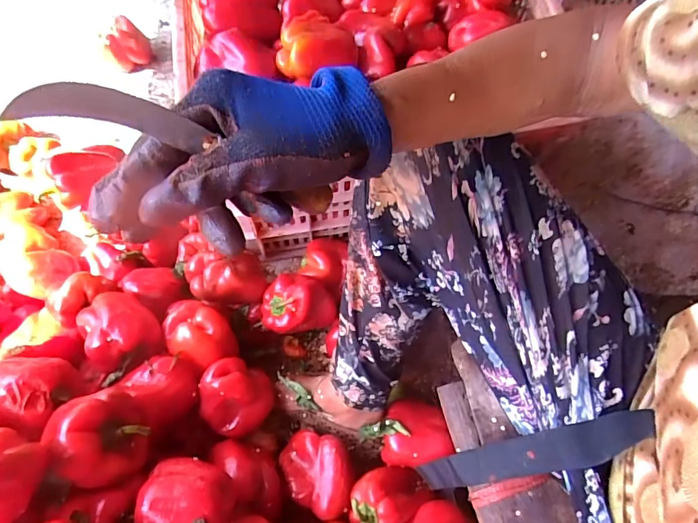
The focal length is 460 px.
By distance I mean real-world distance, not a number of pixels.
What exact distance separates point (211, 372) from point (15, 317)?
1.031 feet

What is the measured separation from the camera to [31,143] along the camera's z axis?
76.6 cm

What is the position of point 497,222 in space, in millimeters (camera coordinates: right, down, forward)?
(120, -32, 368)

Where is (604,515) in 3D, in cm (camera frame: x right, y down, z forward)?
(18.7, 18.6, 33.4)

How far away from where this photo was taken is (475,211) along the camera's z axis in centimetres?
37.0

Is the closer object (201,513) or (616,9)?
(616,9)

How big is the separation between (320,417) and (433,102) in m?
0.447

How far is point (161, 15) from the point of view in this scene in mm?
1034

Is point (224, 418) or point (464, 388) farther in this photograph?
point (224, 418)

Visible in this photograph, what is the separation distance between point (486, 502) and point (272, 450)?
0.296 m

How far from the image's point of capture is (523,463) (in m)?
0.392

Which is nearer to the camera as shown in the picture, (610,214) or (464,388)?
(464,388)

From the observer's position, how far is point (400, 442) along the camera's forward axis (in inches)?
22.42

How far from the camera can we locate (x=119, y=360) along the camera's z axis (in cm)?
57.1

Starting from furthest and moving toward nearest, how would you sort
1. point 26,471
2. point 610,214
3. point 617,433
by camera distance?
1. point 610,214
2. point 26,471
3. point 617,433

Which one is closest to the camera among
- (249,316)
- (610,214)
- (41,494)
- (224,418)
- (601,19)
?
(601,19)

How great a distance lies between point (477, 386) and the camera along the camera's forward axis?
1.575ft

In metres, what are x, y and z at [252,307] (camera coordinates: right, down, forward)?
(-0.142, 0.068, 0.672)

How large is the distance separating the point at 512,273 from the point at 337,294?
36.9cm

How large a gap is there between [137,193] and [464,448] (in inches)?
15.70

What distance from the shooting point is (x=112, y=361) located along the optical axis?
0.567m

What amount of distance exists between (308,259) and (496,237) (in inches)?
15.18

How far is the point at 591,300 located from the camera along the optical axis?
1.227 ft
